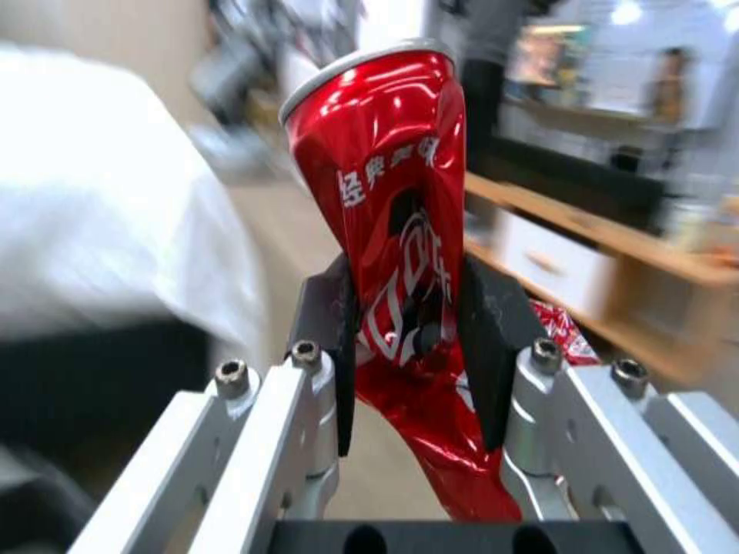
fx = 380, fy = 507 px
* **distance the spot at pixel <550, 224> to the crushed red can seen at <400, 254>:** 156 cm.
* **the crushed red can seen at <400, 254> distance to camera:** 11 cm.
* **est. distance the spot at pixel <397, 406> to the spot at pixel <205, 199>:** 60 cm.
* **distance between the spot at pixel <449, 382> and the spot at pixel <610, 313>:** 148 cm.
